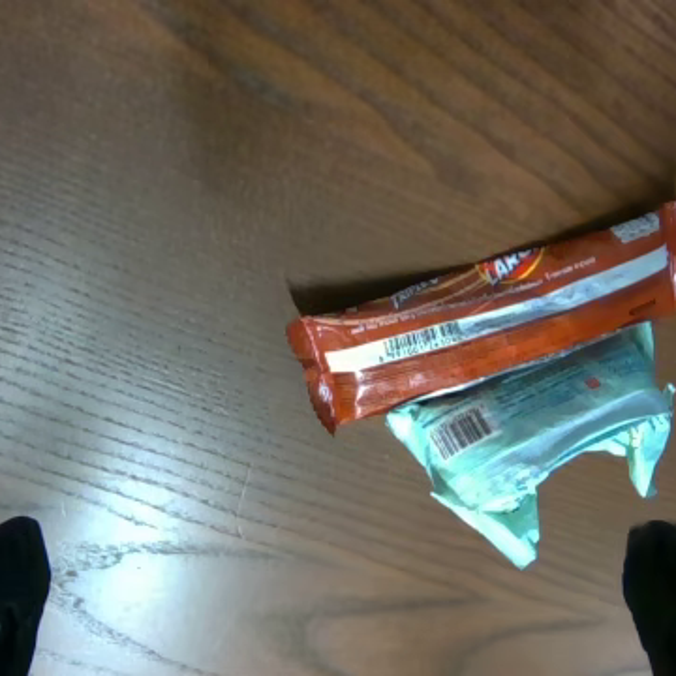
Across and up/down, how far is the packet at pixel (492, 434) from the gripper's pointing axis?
0.064 m to the right; 0.070 m down
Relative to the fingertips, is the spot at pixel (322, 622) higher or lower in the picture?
lower
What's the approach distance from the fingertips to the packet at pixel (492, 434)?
0.133 m
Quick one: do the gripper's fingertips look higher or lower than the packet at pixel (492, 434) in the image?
lower
